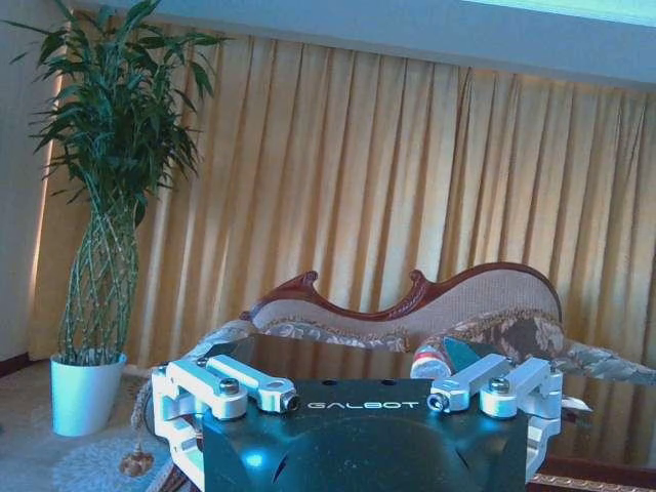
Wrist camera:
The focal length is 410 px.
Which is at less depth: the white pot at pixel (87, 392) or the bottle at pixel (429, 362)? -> The closer one is the bottle.
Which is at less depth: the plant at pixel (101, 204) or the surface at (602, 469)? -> The closer one is the surface at (602, 469).
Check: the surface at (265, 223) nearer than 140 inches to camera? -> yes
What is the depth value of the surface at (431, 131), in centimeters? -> About 269.8 centimeters from the camera.
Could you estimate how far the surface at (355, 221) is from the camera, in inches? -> Around 105.7 inches.
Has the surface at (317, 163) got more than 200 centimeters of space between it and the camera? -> yes
